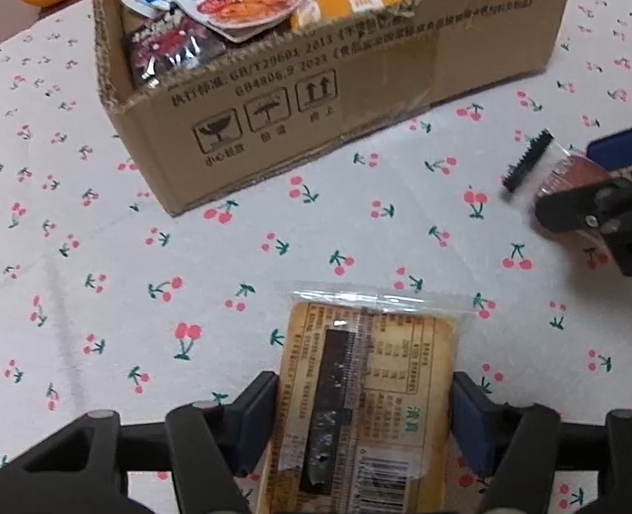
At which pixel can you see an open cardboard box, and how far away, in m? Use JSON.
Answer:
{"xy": [370, 93], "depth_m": 0.229}

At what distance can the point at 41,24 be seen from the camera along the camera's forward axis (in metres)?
0.37

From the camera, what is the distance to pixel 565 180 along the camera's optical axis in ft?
0.66

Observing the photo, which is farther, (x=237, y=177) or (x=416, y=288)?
(x=237, y=177)

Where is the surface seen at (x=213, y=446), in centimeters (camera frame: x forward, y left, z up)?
(8.3, 2.0, -3.5)

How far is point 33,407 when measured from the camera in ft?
0.63

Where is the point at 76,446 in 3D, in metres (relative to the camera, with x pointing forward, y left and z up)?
(0.084, 0.050, -0.038)

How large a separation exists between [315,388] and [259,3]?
23.6cm

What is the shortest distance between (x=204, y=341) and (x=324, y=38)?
0.458ft

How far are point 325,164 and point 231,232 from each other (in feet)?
0.20

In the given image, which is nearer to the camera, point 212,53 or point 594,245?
point 594,245

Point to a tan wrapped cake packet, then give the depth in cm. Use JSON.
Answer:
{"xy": [363, 403], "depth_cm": 13.9}

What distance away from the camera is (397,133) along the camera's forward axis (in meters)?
0.26

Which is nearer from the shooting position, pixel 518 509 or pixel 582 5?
pixel 518 509

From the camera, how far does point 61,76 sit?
0.32m

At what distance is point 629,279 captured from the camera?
199 mm

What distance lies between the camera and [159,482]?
17.3 cm

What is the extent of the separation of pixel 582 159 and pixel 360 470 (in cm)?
17.9

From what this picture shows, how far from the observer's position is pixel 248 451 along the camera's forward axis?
10.9 centimetres
